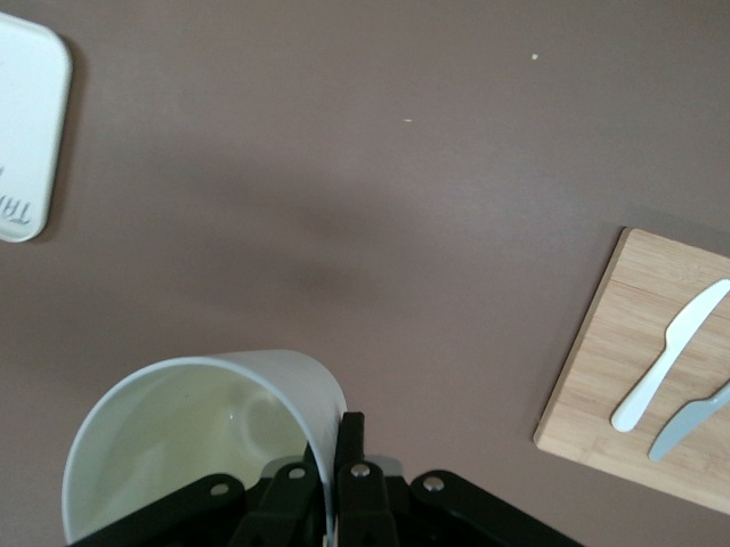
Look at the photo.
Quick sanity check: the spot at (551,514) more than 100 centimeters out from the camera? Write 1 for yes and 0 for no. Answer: 0
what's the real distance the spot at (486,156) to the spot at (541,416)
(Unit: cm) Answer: 27 centimeters.
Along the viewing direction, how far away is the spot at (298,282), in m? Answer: 0.46 meters.
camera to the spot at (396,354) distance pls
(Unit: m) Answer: 0.46 meters.
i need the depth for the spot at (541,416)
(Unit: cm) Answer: 46 centimeters.
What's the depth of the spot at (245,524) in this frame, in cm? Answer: 9 centimeters.
